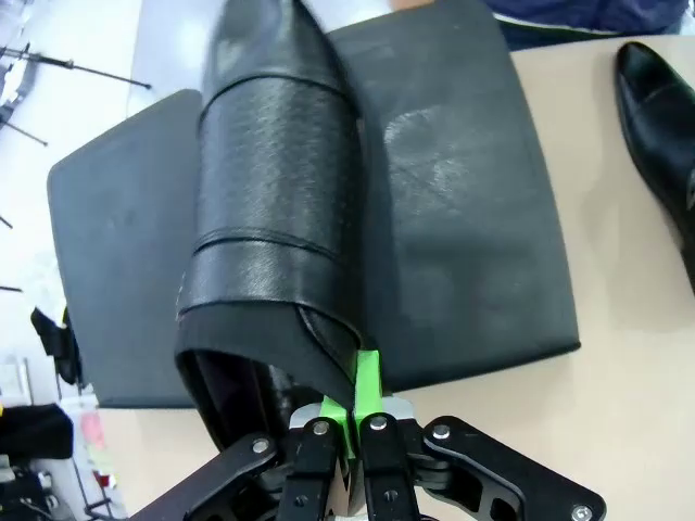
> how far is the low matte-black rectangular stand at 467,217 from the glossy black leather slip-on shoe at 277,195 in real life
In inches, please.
5.5 inches
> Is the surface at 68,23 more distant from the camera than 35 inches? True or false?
true
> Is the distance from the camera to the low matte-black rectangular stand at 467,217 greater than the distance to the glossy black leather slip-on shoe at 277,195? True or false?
true
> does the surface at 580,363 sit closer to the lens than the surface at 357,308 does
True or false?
false
